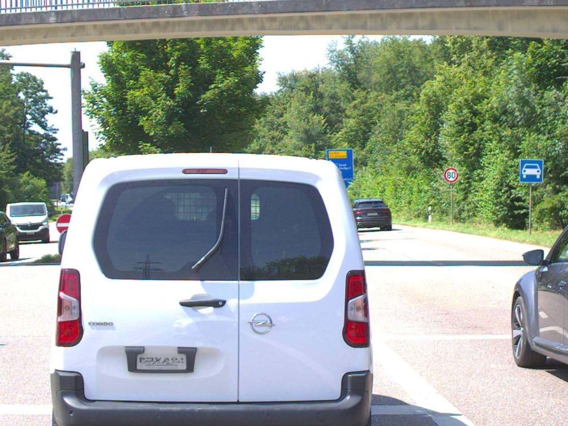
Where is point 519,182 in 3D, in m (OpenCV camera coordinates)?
(10.04, -1.30, 65.58)

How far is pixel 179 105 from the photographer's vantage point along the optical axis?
157 feet

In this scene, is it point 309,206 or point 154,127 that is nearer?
point 309,206

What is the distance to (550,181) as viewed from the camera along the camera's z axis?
5571cm

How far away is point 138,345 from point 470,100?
64.1 m

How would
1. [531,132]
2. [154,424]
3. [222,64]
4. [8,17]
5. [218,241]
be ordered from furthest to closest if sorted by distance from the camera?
[531,132], [222,64], [8,17], [218,241], [154,424]

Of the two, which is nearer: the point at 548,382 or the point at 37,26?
the point at 548,382

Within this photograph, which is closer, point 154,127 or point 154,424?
point 154,424

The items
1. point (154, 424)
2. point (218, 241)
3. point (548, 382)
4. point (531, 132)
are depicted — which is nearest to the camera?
point (154, 424)

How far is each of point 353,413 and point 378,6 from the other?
2863cm

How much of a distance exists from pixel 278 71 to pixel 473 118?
46.8 ft

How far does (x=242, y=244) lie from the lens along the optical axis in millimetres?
8054

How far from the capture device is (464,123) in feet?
237

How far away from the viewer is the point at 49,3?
3819cm

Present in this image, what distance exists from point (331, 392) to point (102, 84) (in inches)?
1601

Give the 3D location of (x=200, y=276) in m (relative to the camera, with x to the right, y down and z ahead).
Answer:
(-0.43, 0.32, 7.96)

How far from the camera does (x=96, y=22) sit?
38.6 m

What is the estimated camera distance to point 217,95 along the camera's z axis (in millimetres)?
47297

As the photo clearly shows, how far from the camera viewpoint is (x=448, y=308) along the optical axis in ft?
74.0

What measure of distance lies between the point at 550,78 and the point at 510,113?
364 centimetres

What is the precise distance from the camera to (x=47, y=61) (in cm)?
4202

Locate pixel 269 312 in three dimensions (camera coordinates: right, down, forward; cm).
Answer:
(-8, 51, 792)

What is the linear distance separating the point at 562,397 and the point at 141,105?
37.3 meters
